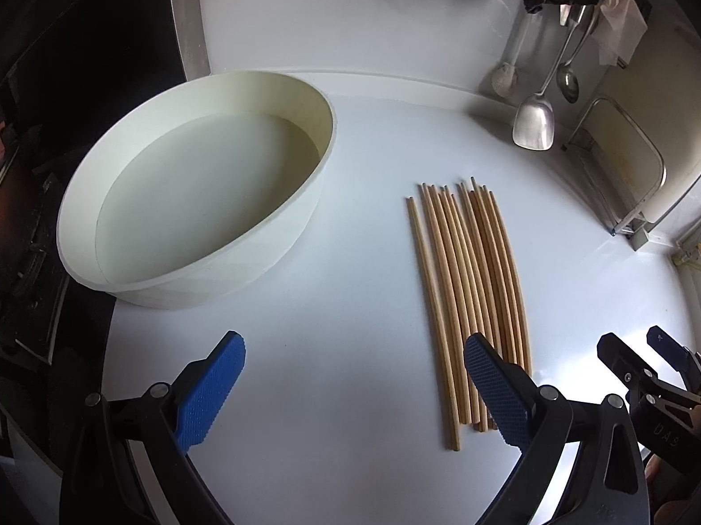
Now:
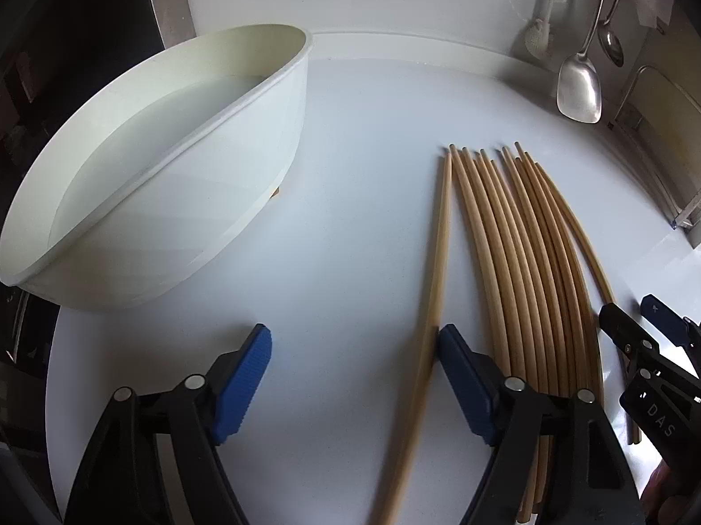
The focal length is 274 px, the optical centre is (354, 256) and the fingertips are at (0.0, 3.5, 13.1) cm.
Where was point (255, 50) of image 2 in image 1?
[268, 94]
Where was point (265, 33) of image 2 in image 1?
[278, 81]
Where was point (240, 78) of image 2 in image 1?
[256, 115]
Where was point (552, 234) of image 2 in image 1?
[493, 259]
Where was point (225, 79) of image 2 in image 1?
[243, 115]
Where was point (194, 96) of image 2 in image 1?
[218, 129]
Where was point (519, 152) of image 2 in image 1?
[473, 186]
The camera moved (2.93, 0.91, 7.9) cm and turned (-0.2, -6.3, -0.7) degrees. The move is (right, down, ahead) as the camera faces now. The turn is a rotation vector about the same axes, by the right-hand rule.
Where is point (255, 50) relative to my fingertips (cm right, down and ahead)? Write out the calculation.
Match in image 1: (268, 94)
Lens distortion: too large to triangulate
Estimated depth ≈ 18.9 cm
Right of the camera ≈ -9.2 cm
Down from the camera ≈ -19.2 cm
From the fingertips = (right, down, depth) - fingertips = (-9.2, -19.2, 18.9) - (0.0, 3.5, 13.1) = (-9.2, -22.7, 5.8) cm
Between the fingers? no
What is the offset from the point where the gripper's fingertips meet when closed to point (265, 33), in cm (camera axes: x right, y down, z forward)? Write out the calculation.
Match in image 1: (278, 81)
Lens distortion: too large to triangulate
Estimated depth ≈ 16.9 cm
Right of the camera ≈ -7.8 cm
Down from the camera ≈ -19.5 cm
From the fingertips = (right, down, depth) - fingertips = (-7.8, -19.5, 16.9) - (0.0, 3.5, 13.1) = (-7.8, -23.0, 3.8) cm
Between the fingers? no
